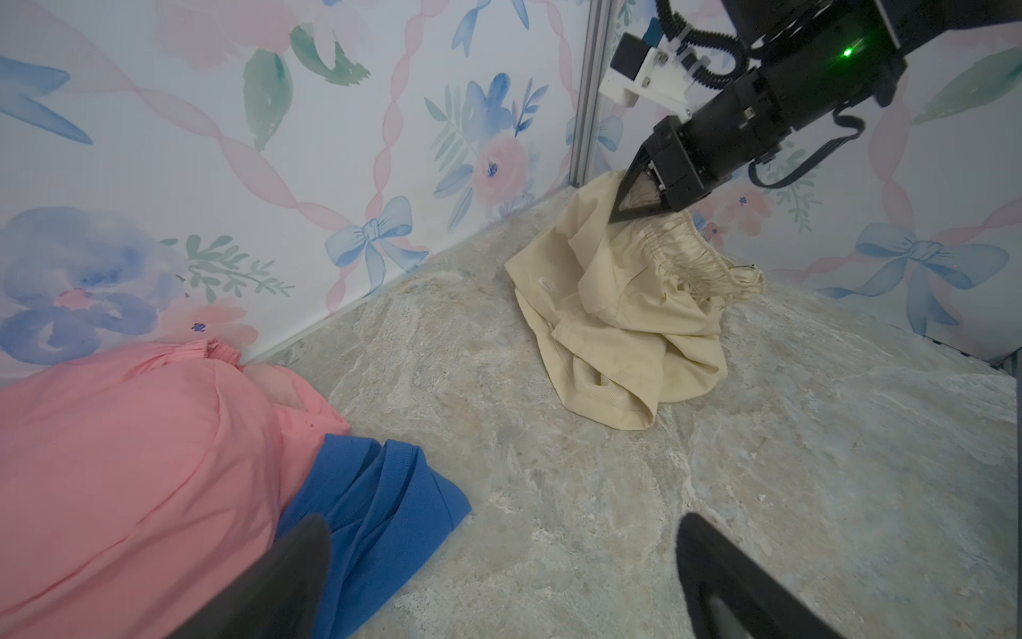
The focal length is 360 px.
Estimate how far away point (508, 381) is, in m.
0.445
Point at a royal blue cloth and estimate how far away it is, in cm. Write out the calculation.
Location: (392, 509)
Edge pixels: (305, 481), (407, 580)
Apparent size = sqrt((407 - 305)^2 + (580 - 481)^2) = 142 px
Actual size ≈ 12.4 cm
Depth = focal length * actual size / apparent size = 360 * 12.4 / 142 = 31.4 cm
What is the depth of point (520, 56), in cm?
57.9
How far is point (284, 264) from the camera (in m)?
0.463
